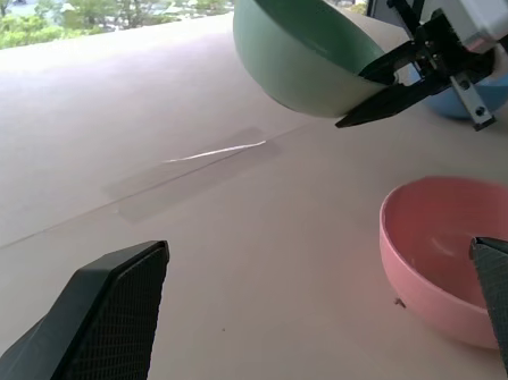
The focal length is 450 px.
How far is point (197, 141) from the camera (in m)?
0.44
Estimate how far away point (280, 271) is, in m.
0.30
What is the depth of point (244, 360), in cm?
24.9
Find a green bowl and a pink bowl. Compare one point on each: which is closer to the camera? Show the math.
Green bowl: pixel (300, 49), depth ≈ 27.2 cm
Pink bowl: pixel (432, 216), depth ≈ 33.2 cm
Compare the depths: 27.2 < 33.2
Answer: green bowl
